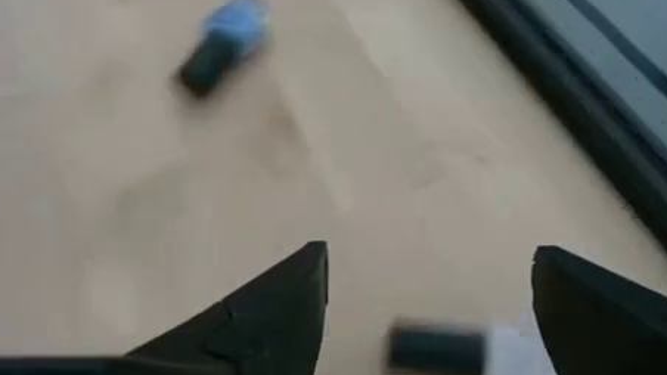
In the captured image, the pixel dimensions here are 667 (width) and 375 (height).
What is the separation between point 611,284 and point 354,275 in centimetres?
10.7

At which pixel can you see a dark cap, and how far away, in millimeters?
[474,350], 147 millimeters

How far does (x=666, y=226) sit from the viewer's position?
0.176 m

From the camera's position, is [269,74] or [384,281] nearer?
[384,281]

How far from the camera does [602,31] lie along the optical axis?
147.3 cm

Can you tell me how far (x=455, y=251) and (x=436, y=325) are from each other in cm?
3.0

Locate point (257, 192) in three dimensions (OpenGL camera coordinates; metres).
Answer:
(-0.030, -0.002, -0.194)

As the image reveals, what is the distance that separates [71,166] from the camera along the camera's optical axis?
0.659 feet

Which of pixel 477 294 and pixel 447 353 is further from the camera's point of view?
pixel 477 294

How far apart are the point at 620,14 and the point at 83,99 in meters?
1.827

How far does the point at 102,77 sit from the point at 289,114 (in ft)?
0.291

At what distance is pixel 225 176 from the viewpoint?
19.8cm

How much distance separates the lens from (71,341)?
16.5 cm

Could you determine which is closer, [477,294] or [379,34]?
[477,294]

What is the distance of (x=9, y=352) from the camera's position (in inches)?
6.43

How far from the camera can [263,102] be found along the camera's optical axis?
0.218m

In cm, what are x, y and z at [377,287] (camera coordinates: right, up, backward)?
(1.6, -3.6, -17.2)

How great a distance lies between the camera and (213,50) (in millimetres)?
217
